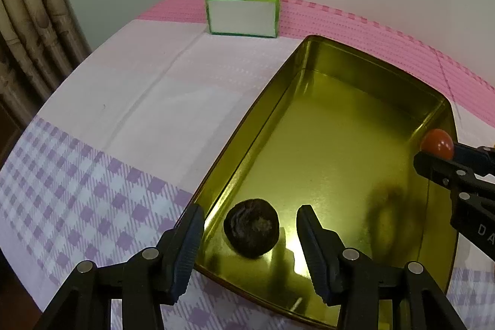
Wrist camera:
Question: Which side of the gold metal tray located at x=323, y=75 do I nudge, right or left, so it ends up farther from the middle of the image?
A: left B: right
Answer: A: left

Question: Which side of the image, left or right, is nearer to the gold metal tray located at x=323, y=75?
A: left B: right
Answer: B: right

